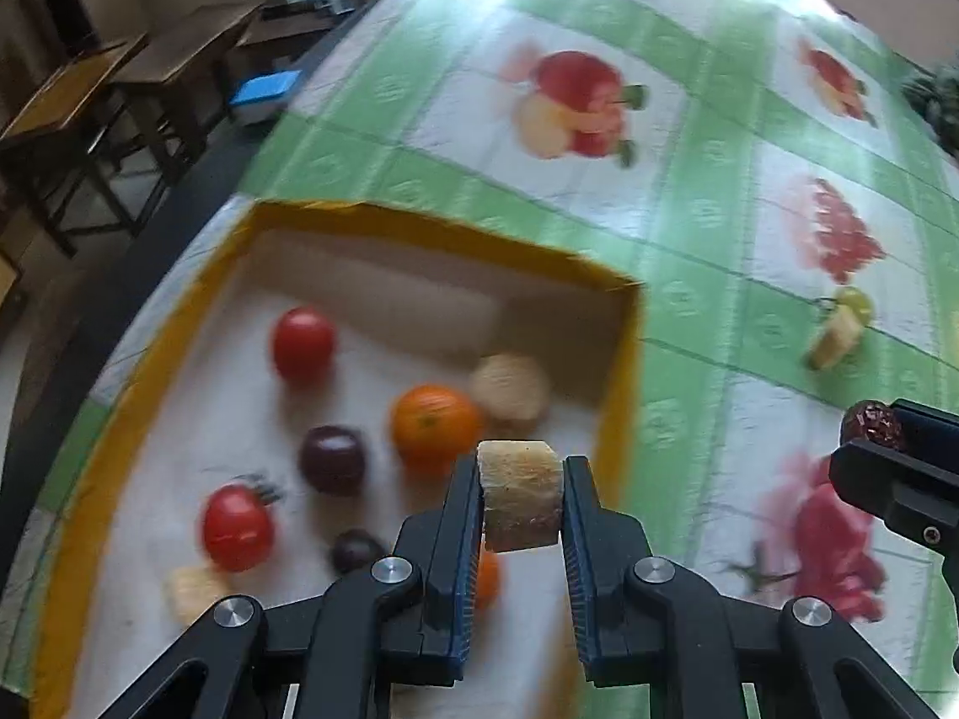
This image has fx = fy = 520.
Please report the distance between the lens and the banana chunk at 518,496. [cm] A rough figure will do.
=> approx. 11 cm
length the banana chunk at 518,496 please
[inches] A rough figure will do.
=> approx. 1 in
